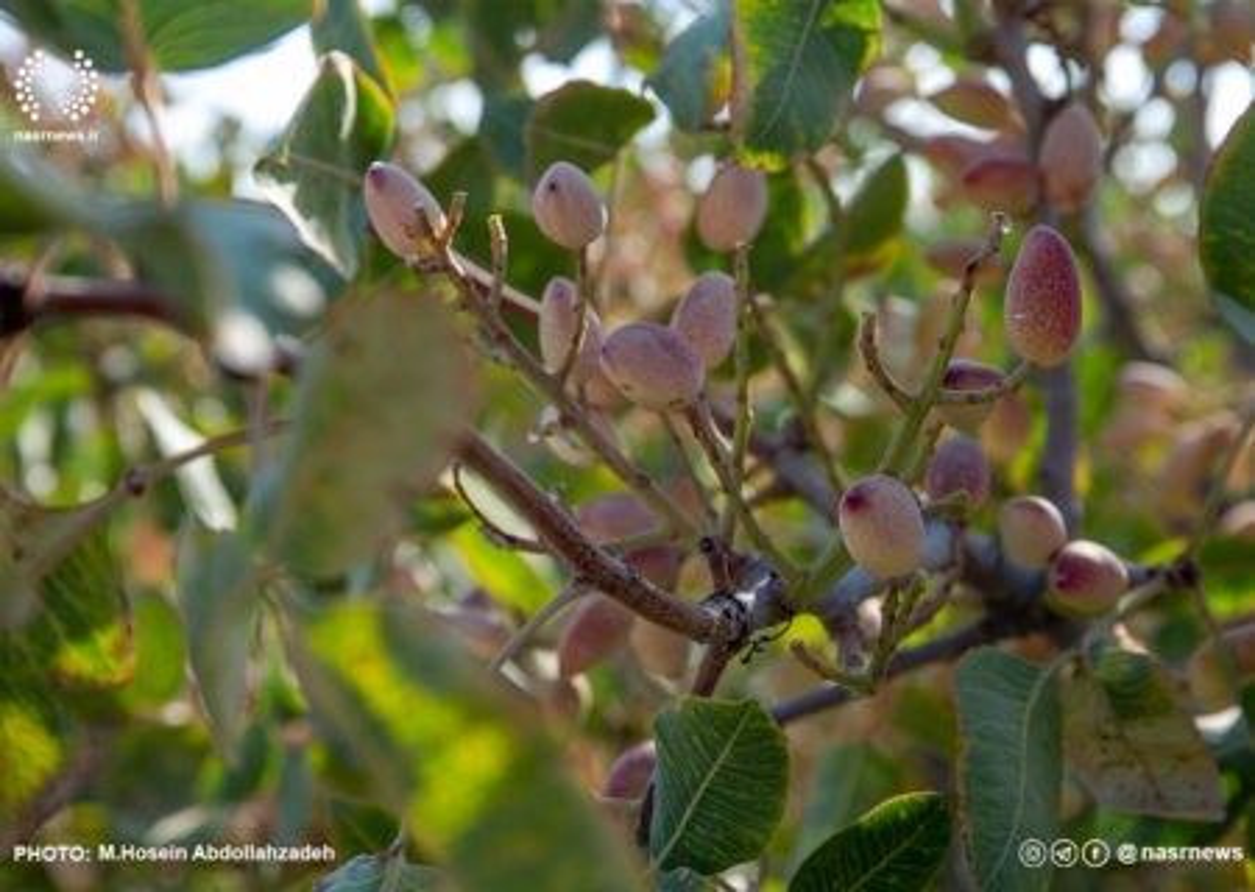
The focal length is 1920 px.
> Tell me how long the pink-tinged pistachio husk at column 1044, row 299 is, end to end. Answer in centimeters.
About 2.3 cm.
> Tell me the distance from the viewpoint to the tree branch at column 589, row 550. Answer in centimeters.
29.1 cm from the camera.
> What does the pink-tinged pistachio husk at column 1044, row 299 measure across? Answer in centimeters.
roughly 1.2 cm
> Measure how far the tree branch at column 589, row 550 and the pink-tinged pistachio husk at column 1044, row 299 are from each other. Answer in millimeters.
My estimate is 91 mm.
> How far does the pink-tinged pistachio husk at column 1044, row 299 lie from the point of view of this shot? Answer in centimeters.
I'd say 32.1 cm.
